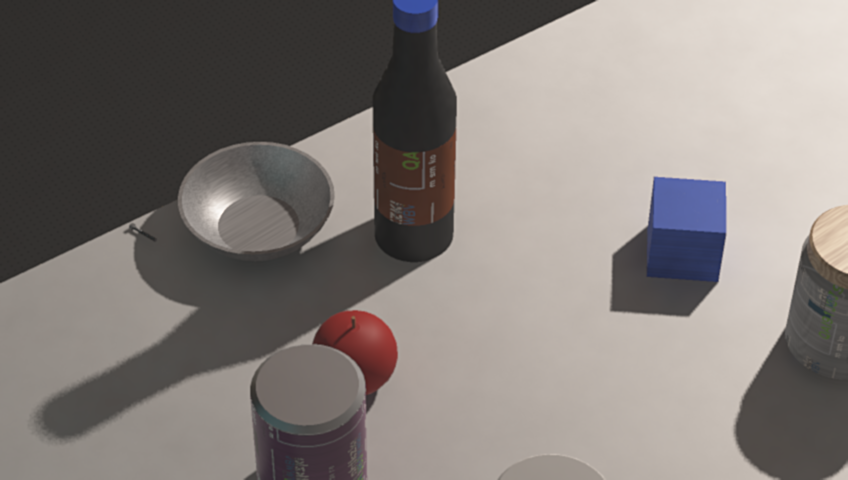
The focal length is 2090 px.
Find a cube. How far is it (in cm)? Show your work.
Pixel: (686, 229)
Edge pixels: (683, 279), (690, 179)
Span in pixels = sqrt((690 - 683)^2 + (279 - 179)^2) = 100 px
True span ≈ 7.4 cm
Distance = focal length * true span / span in pixels = 2090 * 7.4 / 100 = 154.7 cm
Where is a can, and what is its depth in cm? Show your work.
Pixel: (309, 416)
Edge pixels: (251, 411), (365, 411)
Span in pixels = 365 - 251 = 114 px
True span ≈ 7.3 cm
Distance = focal length * true span / span in pixels = 2090 * 7.3 / 114 = 133.8 cm
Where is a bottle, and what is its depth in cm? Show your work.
Pixel: (414, 141)
Edge pixels: (373, 131), (456, 131)
Span in pixels = 456 - 373 = 83 px
True span ≈ 5.9 cm
Distance = focal length * true span / span in pixels = 2090 * 5.9 / 83 = 148.6 cm
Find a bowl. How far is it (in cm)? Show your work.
Pixel: (256, 200)
Edge pixels: (178, 201), (333, 201)
Span in pixels = 333 - 178 = 155 px
True span ≈ 11.5 cm
Distance = focal length * true span / span in pixels = 2090 * 11.5 / 155 = 155.1 cm
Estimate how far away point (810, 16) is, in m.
1.753
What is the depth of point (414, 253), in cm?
155.3
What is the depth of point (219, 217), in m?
1.585
